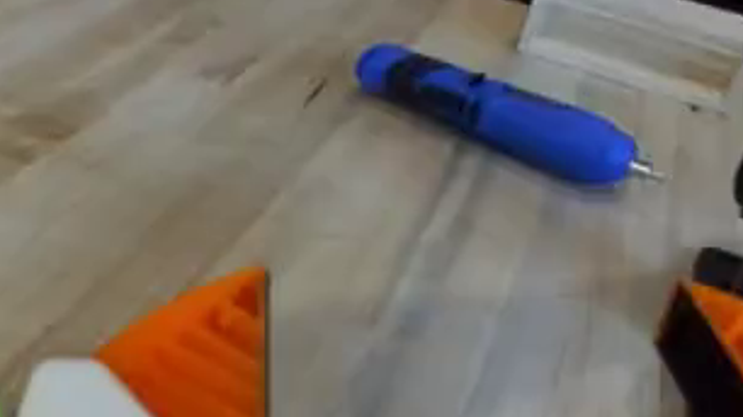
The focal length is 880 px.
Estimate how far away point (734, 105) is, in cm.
73.6
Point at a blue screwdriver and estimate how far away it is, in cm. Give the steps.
Location: (542, 132)
Endpoints: (361, 59), (659, 178)
Size in pixels = sqrt((659 - 361)**2 + (178 - 59)**2) = 321 px
True size ~ 22.4 cm
Depth = focal length * true size / size in pixels = 880 * 22.4 / 321 = 61.4 cm
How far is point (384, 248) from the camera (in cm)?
49.9
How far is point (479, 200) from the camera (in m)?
0.557
